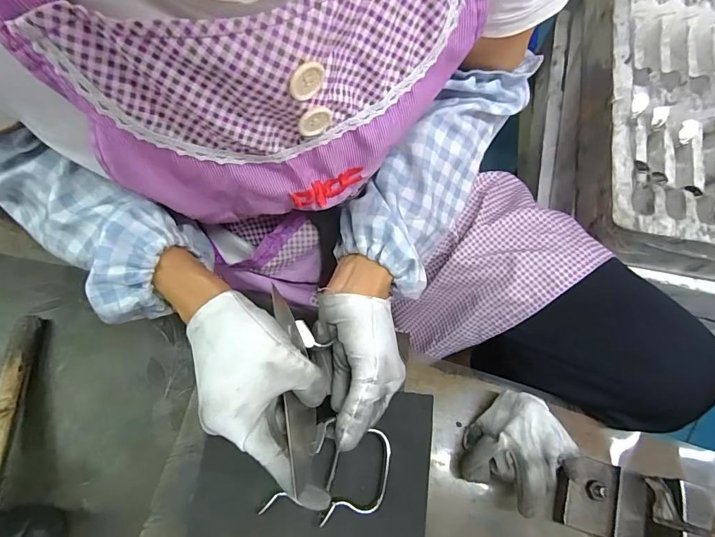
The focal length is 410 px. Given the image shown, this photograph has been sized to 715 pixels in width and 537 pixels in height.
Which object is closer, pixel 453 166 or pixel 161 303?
pixel 161 303

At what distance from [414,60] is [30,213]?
319 mm

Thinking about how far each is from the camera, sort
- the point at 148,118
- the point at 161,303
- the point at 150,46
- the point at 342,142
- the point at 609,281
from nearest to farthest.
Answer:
the point at 150,46, the point at 148,118, the point at 342,142, the point at 161,303, the point at 609,281

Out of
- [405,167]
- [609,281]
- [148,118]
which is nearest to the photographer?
[148,118]

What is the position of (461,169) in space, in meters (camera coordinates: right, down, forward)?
(0.093, -0.087, 0.369)

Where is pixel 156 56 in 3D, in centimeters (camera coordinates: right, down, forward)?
(-8.7, -9.1, 19.0)

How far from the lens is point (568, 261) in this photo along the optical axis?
0.384 meters

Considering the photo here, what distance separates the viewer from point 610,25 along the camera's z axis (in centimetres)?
53.5

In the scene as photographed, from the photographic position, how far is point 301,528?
0.340 metres

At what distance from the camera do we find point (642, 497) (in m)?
0.338

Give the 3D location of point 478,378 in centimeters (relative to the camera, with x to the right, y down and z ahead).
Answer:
(12.4, 11.2, 40.6)

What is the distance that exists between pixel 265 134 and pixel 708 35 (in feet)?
2.146

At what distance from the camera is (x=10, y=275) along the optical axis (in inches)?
17.19

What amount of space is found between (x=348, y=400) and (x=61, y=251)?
0.782ft

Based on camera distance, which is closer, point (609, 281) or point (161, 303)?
point (161, 303)

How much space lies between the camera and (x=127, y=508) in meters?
0.358

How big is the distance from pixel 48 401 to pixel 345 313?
12.09 inches

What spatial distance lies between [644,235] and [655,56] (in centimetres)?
28.2

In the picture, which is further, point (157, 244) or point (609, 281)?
point (609, 281)

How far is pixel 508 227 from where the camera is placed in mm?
418

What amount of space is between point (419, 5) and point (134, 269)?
233 millimetres

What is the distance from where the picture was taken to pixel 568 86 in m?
0.674

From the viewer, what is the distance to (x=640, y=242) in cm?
43.8
